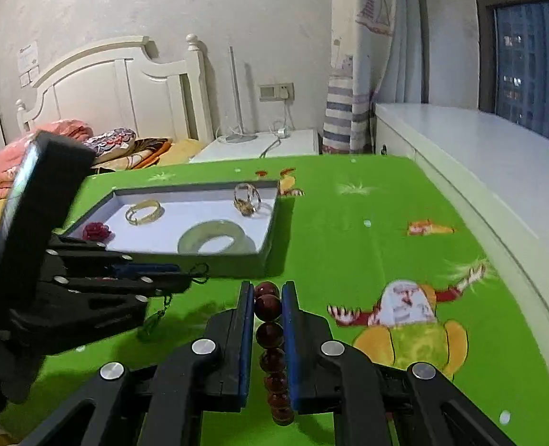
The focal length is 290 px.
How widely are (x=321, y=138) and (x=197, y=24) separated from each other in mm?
869

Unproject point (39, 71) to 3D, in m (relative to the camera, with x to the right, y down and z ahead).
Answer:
(-1.631, -1.059, 1.347)

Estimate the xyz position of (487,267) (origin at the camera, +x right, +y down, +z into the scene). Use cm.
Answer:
(22.7, 4.8, 25.1)

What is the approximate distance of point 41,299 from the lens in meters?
0.12

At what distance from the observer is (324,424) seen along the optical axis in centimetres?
15.4

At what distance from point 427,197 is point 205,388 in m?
0.42

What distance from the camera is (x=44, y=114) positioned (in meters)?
1.46

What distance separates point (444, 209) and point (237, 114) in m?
1.20

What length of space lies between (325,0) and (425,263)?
1.36 m

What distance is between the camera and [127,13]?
116.0cm

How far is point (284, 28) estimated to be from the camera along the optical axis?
3.868 feet

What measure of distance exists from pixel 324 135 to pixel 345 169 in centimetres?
68.7

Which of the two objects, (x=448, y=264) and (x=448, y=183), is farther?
(x=448, y=183)

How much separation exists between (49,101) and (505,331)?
228.9cm

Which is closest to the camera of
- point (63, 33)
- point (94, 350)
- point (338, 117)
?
point (94, 350)

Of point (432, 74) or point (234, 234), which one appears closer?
point (234, 234)

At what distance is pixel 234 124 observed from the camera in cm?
144.8

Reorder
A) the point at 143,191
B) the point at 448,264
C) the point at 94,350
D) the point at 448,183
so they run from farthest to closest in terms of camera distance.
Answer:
the point at 143,191, the point at 448,183, the point at 448,264, the point at 94,350

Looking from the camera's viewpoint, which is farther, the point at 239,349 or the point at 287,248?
the point at 287,248

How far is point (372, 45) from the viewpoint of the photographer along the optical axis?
28.61 inches

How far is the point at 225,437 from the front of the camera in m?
0.15

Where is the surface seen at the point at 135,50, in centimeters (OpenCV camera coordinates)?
(-73.3, -91.8, 123.7)

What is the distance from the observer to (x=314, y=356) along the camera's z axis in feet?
0.24
